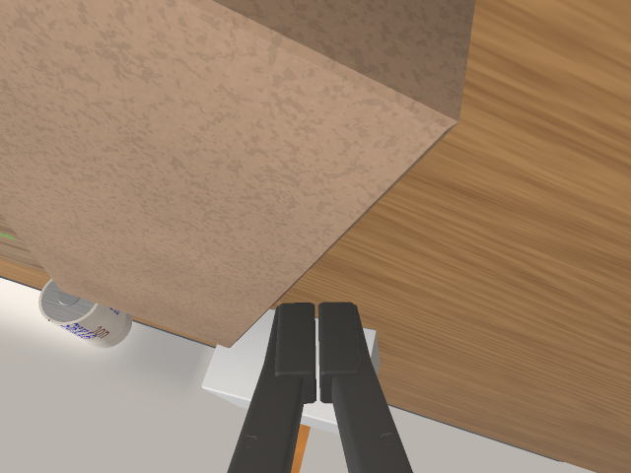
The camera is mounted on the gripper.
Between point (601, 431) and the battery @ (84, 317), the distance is 31.2 centimetres.
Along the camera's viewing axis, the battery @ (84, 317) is 23.0 centimetres out.
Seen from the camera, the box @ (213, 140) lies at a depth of 5.7 centimetres.
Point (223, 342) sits 18.1 centimetres from the camera.
